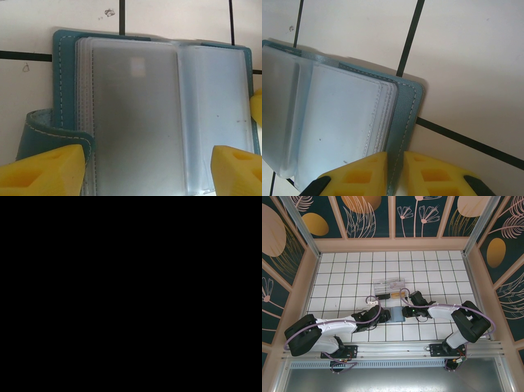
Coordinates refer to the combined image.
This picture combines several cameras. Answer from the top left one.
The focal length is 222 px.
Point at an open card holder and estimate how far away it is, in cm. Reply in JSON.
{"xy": [135, 108], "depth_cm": 12.3}
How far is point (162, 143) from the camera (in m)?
0.129
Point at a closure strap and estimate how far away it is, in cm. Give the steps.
Location: (51, 136)
Edges: (22, 133), (92, 137)
Apparent size = √((92 − 22)² + (137 − 133)²) = 70 px
Physical size ≈ 2.8 cm
Depth = focal length × physical size ÷ apparent size = 222 × 2.8 ÷ 70 = 8.9 cm
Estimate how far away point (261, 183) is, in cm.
6.2
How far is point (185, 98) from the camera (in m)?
0.139
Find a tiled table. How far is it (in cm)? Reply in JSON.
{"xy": [40, 23], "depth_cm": 11.4}
